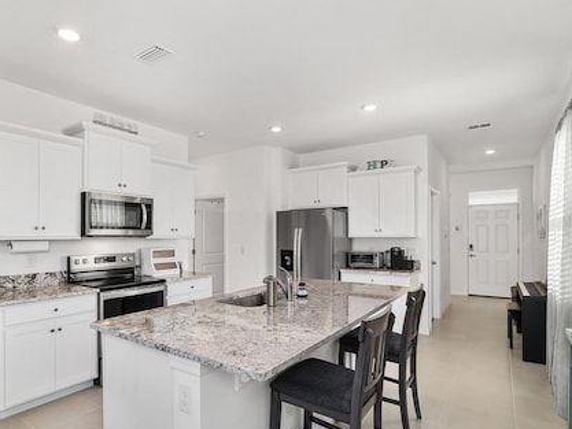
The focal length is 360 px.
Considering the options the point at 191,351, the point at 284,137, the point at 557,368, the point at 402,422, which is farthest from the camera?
the point at 284,137

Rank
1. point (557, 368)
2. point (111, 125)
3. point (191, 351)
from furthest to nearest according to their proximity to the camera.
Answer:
point (111, 125), point (557, 368), point (191, 351)

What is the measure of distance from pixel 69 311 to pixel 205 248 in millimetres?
3681

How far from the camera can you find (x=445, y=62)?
3123mm

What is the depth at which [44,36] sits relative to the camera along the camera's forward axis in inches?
96.1

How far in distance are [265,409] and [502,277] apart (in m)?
7.62

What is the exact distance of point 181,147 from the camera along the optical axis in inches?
193

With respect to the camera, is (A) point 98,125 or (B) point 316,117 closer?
(A) point 98,125

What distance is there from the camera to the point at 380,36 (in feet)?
8.80

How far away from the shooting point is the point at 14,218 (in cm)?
281

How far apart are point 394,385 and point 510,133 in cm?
401

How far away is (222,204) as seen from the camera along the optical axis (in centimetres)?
661

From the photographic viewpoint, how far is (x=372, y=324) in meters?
1.64

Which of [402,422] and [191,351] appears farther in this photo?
[402,422]

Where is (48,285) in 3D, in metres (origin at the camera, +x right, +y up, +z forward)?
(-2.27, -0.68, 3.20)

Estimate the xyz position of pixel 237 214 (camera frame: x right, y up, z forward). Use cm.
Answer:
(-82, -1, 590)

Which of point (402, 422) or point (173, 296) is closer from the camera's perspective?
point (402, 422)

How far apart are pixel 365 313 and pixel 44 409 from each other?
104 inches

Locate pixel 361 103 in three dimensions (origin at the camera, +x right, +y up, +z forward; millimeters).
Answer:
(773, 1167, 3992)

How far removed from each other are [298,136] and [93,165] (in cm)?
279

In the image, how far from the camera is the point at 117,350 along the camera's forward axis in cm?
175

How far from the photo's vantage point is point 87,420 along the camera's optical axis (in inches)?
98.4

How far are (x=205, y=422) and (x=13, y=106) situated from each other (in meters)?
3.32
